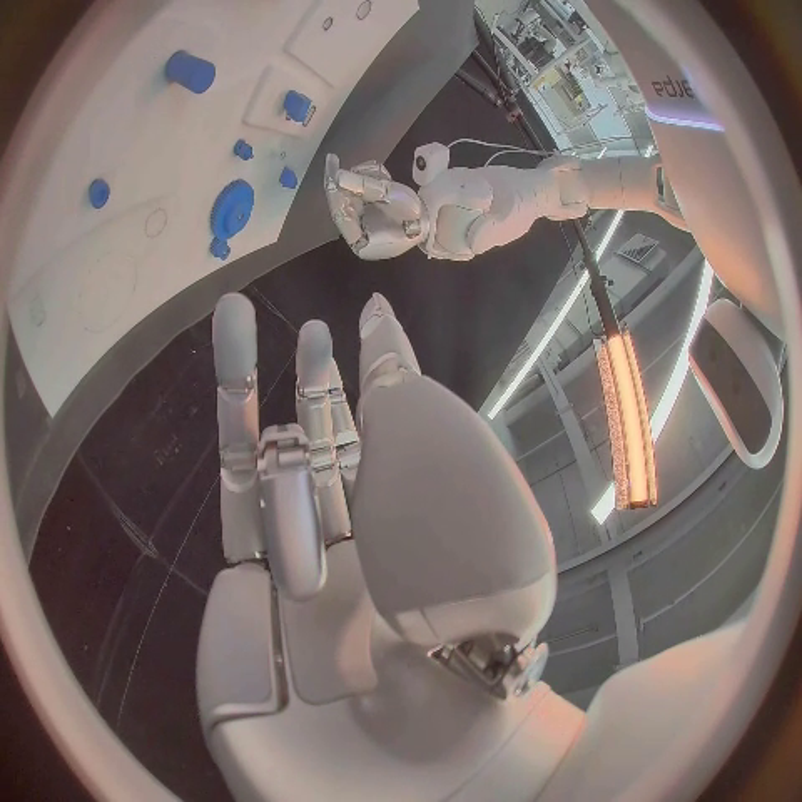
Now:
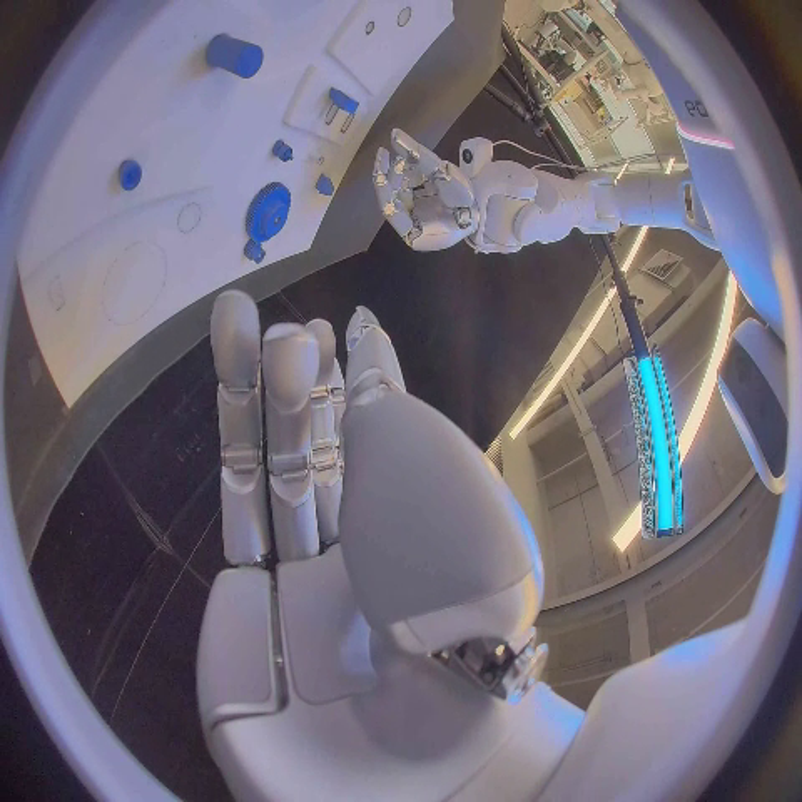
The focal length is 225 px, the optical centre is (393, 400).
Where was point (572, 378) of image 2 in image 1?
[548, 358]
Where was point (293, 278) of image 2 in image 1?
[261, 271]
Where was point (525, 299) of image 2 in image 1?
[498, 282]
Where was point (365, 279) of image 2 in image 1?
[337, 268]
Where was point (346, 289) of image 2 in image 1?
[318, 279]
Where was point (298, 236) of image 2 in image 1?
[263, 230]
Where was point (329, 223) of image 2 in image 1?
[296, 214]
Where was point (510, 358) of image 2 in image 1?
[484, 340]
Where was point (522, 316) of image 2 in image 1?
[495, 299]
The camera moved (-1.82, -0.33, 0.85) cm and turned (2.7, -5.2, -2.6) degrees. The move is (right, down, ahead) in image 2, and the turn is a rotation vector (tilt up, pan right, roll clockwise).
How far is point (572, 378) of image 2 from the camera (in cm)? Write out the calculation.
In image 1: (548, 358)
Lens distortion: too large to triangulate
Depth ≈ 252.3 cm
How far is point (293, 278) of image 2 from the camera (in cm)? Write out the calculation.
In image 1: (261, 271)
Lens distortion: too large to triangulate
Depth ≈ 39.7 cm
